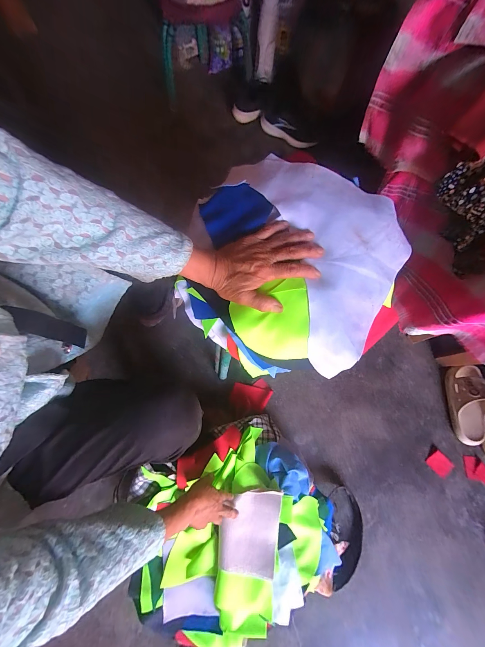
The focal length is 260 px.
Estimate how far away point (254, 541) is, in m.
0.565
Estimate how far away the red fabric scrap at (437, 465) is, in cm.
68.7
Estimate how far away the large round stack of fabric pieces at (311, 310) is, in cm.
40.2
